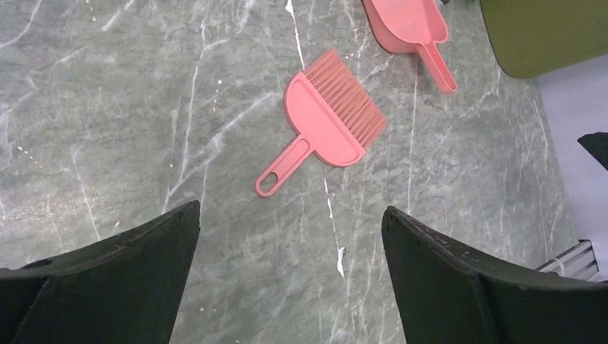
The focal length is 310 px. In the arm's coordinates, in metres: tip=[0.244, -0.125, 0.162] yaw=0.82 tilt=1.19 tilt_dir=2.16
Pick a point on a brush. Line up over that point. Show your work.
Brush: at (326, 125)
Where the gripper would land: (211, 228)
Offset right in the picture ≈ 0.117 m
Offset up in the picture ≈ 0.120 m
Picture right, in the arm's axes = (cos(yaw), sin(yaw)) = (cos(0.82), sin(0.82)) = (0.682, 0.731)
Picture up, in the arm's axes = (-sin(yaw), cos(yaw)) = (-0.731, 0.682)
Move = offset right · picture right + offset up · picture up = 0.117 · (0.682, 0.731) + 0.120 · (-0.731, 0.682) = (-0.008, 0.167) m
Goal = tip + move = (0.244, -0.125) + (-0.008, 0.167) = (0.236, 0.042) m
Length of the move = √((-0.008)² + 0.167²) = 0.167 m
Lined up before moving (within 0.02 m)? 0.167 ≥ 0.02, so no
